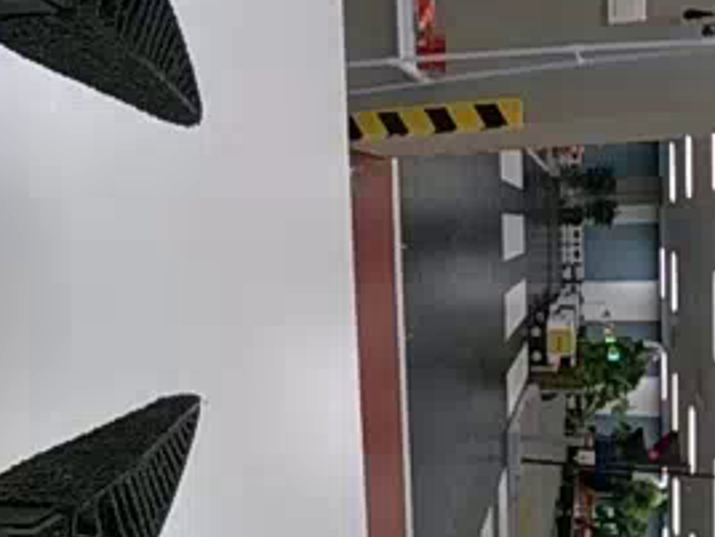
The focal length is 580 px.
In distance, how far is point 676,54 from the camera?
1730 millimetres

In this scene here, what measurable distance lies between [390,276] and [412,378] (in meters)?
0.685

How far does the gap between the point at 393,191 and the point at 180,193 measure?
2.784 metres

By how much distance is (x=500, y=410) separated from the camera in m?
6.279

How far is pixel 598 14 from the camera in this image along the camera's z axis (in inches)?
73.64

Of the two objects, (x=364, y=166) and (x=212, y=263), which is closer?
(x=212, y=263)

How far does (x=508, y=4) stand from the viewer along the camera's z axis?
6.535 feet

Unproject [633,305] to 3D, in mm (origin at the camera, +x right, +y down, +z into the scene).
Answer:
(5089, 694, 10143)

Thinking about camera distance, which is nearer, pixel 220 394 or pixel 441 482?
pixel 220 394

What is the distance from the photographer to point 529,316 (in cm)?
877.5

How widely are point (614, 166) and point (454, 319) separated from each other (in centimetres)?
747.3

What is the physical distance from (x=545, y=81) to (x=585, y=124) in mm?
269

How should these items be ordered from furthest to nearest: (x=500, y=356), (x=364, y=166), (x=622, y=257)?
(x=622, y=257) > (x=500, y=356) > (x=364, y=166)

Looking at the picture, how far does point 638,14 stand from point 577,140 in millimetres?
742

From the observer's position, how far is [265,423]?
471mm

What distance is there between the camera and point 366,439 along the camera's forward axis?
273.9 cm

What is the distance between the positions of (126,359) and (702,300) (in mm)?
9979

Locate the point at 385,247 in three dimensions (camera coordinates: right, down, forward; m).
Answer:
(0.153, -0.111, 3.010)

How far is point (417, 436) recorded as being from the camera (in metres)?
3.485

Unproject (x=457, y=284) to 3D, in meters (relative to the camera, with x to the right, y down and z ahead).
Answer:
(0.798, 0.127, 4.517)

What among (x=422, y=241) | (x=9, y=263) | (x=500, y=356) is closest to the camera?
(x=9, y=263)

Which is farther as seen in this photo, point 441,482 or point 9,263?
point 441,482

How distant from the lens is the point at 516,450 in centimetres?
665.9
